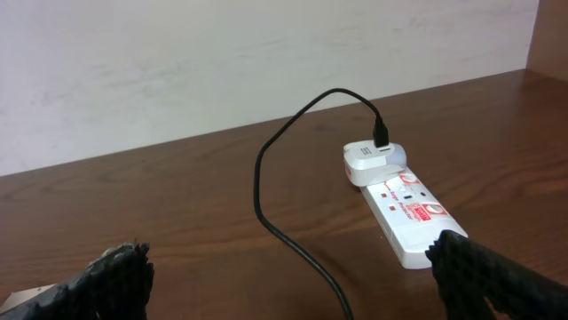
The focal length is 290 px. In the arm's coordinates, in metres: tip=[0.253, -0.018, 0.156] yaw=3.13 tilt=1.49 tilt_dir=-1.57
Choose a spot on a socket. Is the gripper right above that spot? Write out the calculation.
Socket: pixel (404, 209)
Where the gripper would land: below the picture
Gap right in the picture ≈ 0.103 m
Gap up in the picture ≈ 0.167 m
Picture right, in the arm's axes = (cos(yaw), sin(yaw)) = (cos(3.13), sin(3.13)) = (-1.000, 0.012)
Picture up, in the arm's axes = (-sin(yaw), cos(yaw)) = (-0.012, -1.000)
Move = gap right × picture right + gap up × picture up = 0.103 × (-1.000, 0.012) + 0.167 × (-0.012, -1.000) = (-0.105, -0.166) m
Target = tip + move = (0.253, -0.018) + (-0.105, -0.166) = (0.148, -0.184) m
Distance to move = √((-0.105)² + (-0.166)²) = 0.196 m
Lined up (within 0.02 m)? 0.196 ≥ 0.02, so no
